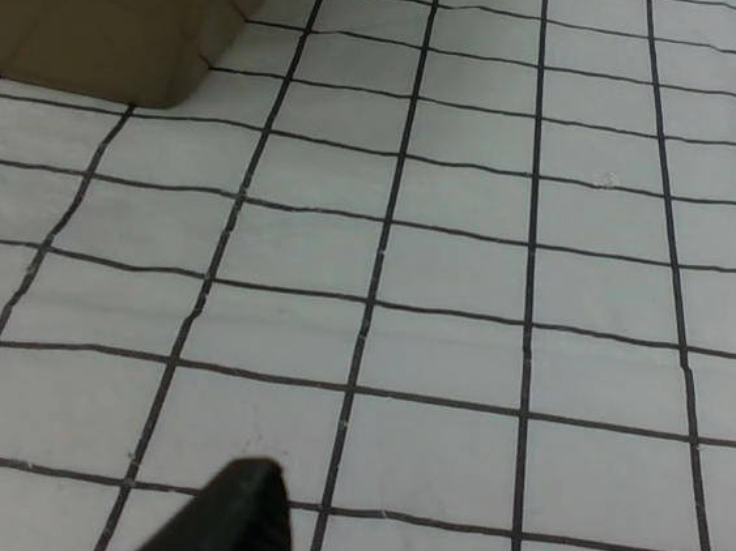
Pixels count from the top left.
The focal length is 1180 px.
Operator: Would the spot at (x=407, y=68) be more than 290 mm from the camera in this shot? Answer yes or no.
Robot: yes
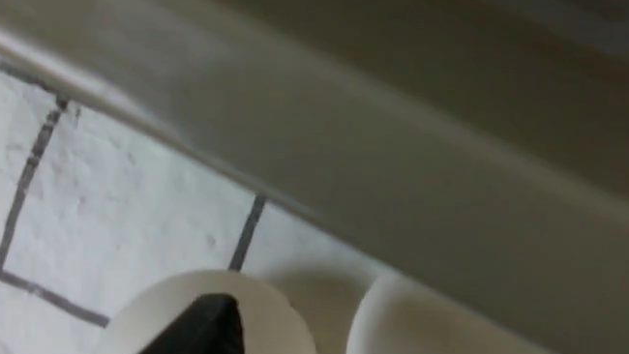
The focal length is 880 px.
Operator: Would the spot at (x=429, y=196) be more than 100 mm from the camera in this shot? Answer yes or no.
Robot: no
